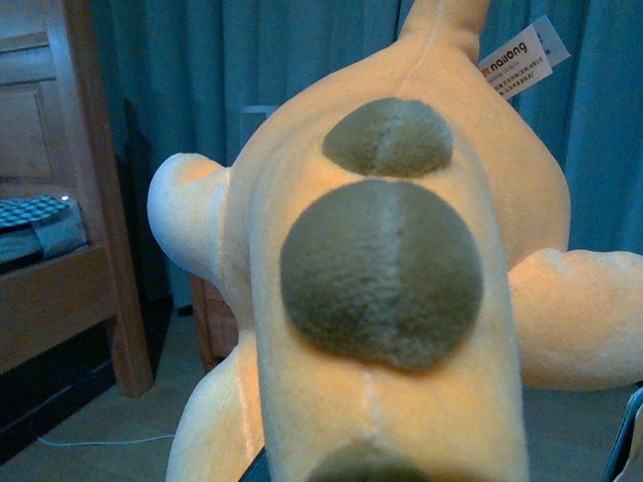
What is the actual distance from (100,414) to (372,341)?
3.372 ft

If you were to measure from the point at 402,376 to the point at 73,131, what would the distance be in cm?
89.6

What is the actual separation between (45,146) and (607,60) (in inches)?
46.54

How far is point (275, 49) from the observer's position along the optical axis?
0.951 metres

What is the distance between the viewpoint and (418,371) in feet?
0.207

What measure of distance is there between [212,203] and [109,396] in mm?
994

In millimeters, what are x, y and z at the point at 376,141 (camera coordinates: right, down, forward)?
(9, -17, 65)

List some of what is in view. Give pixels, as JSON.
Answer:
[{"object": "orange-yellow plush animal", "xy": [403, 250]}]

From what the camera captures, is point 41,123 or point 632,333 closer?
point 632,333

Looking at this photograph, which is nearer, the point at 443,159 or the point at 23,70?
the point at 443,159

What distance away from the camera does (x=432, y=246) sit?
0.205 feet

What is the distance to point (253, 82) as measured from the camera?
0.995 meters

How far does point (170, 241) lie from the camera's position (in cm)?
13.7

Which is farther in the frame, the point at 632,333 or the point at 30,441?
the point at 30,441

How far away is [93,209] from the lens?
2.660 ft

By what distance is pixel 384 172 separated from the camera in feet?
0.215

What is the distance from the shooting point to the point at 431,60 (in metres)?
0.138

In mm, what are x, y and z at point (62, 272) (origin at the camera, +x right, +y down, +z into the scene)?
(-496, 52, 761)
